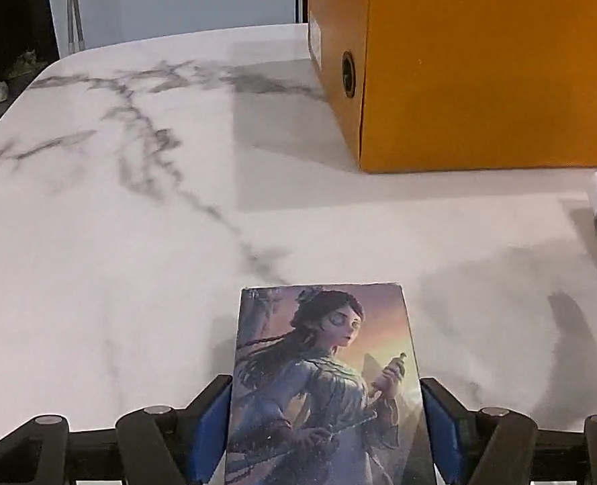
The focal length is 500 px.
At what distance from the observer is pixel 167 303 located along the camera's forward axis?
0.661 ft

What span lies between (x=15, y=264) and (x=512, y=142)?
0.907 ft

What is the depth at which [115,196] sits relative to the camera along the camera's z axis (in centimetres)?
26.7

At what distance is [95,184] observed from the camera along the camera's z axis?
278mm

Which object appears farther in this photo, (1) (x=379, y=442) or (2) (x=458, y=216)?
(2) (x=458, y=216)

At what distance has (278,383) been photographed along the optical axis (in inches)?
5.36

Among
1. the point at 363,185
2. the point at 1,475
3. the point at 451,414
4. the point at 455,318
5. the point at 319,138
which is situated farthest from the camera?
the point at 319,138

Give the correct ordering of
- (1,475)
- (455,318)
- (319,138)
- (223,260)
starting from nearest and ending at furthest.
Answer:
(1,475), (455,318), (223,260), (319,138)

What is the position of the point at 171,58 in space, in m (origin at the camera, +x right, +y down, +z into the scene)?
(-0.124, -0.178, 0.454)

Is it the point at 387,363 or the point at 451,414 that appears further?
the point at 387,363

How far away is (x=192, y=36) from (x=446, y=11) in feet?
1.217

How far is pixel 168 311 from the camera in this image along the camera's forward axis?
199 mm

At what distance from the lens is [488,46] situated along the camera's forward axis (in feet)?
0.739

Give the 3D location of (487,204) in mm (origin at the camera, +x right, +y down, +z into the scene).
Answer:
(99, -21, 250)

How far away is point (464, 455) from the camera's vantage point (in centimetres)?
9.8

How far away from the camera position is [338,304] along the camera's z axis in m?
0.159

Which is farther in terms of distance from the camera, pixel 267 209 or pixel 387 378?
pixel 267 209

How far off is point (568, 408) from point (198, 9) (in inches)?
72.20

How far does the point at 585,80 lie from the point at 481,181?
88mm

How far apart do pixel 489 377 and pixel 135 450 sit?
5.15 inches

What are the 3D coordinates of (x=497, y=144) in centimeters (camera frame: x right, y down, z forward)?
(11.2, -5.7, 26.6)

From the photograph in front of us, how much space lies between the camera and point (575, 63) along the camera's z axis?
23.4cm

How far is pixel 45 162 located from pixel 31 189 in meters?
0.033
